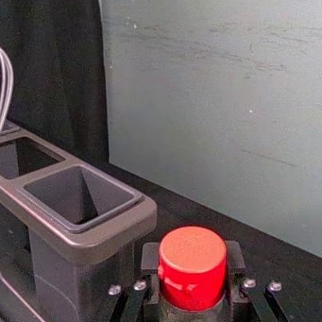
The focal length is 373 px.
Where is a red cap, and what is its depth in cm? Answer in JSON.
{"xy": [192, 267], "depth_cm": 12.6}
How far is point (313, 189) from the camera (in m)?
0.721
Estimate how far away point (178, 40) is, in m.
0.830
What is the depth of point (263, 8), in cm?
69.0
